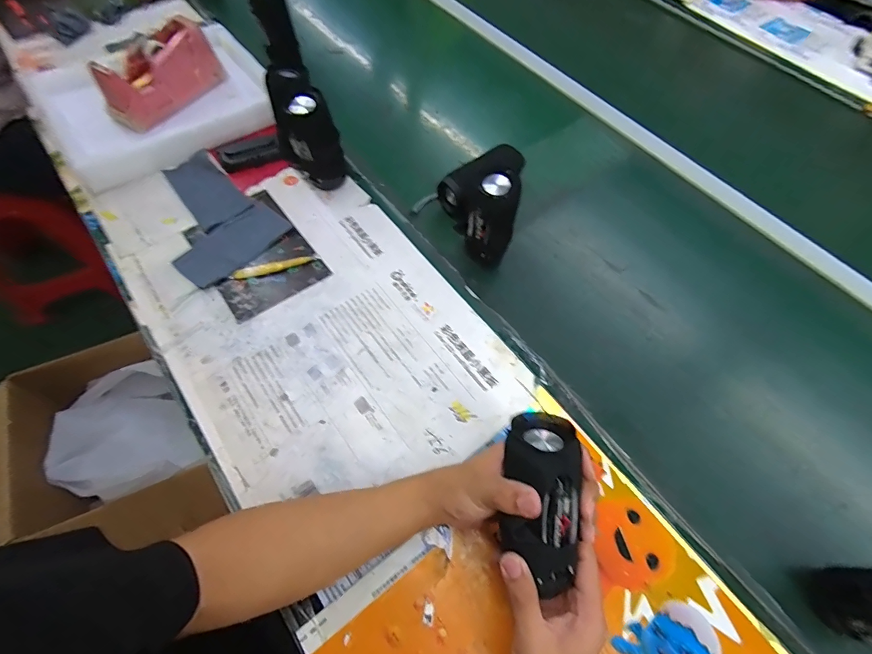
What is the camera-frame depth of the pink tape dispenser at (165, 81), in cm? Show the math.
Edges: (106, 104), (211, 46)
Actual size parallel to the image plane: about 21.0 cm
Size in pixels = sqrt((211 - 106)^2 + (104 - 46)^2) = 120 px
Focal length: about 400 px
Depth = focal length * actual size / size in pixels = 400 * 21.0 / 120 = 70.0 cm
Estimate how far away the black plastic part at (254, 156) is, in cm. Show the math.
Edges: (219, 162), (279, 145)
Actual size parallel to the image plane: about 10.9 cm
Size in pixels = sqrt((279 - 219)^2 + (162 - 145)^2) = 62 px
Depth = focal length * actual size / size in pixels = 400 * 10.9 / 62 = 70.3 cm
